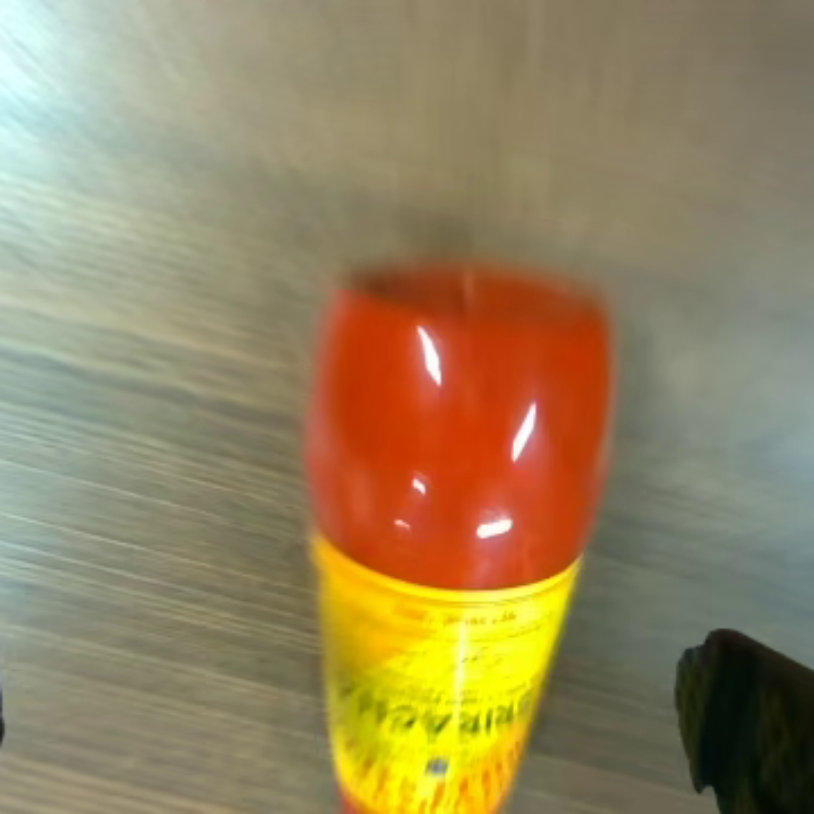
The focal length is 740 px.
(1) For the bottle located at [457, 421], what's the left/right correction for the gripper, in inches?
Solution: Right 0.8 inches
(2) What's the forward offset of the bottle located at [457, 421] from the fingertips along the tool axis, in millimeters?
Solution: 47 millimeters
